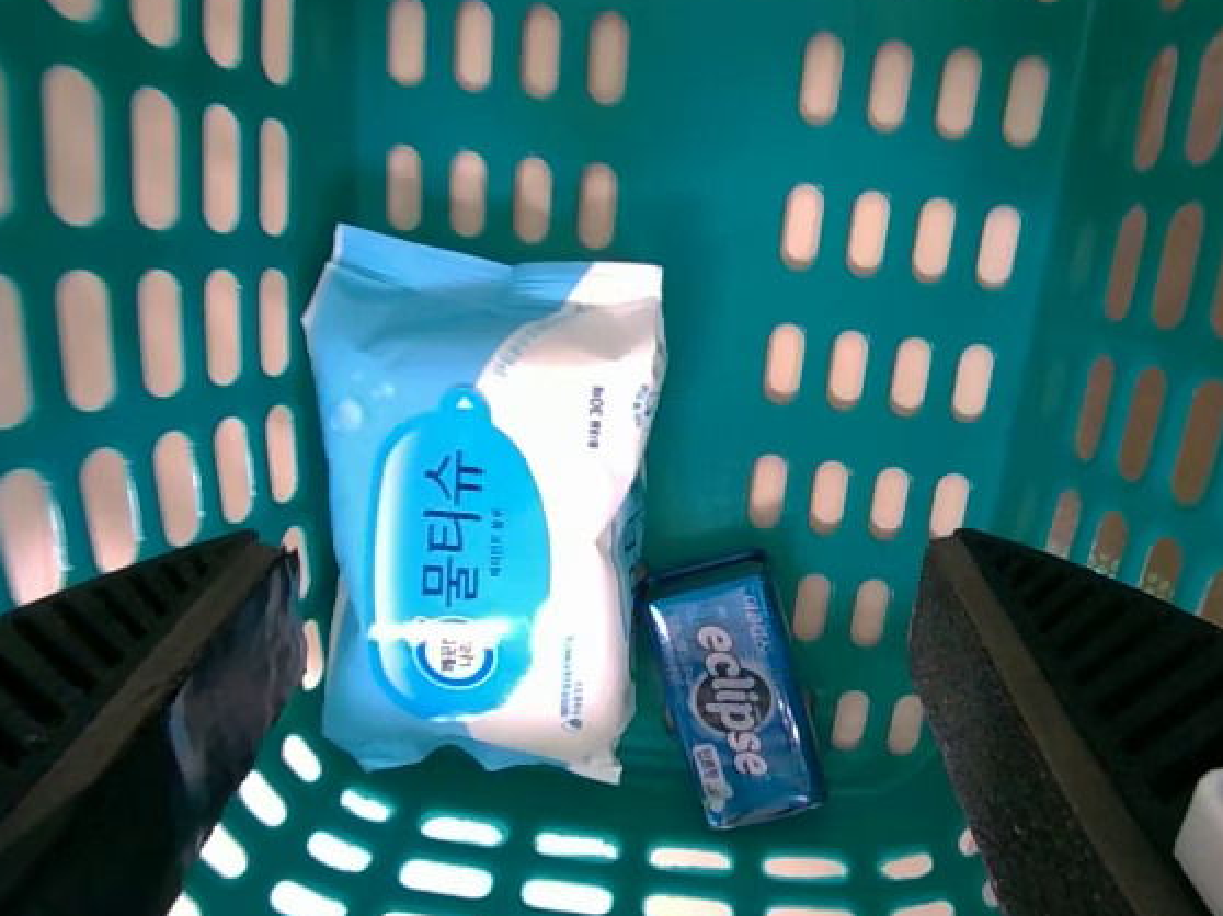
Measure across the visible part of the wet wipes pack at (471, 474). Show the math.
Real span ≈ 12.5 cm
Edge pixels: (446, 744), (491, 264)
Span in pixels = √((491 − 446)² + (744 − 264)²) = 482 px
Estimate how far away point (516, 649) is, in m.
0.211
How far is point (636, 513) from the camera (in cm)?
22.9
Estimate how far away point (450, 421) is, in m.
0.199
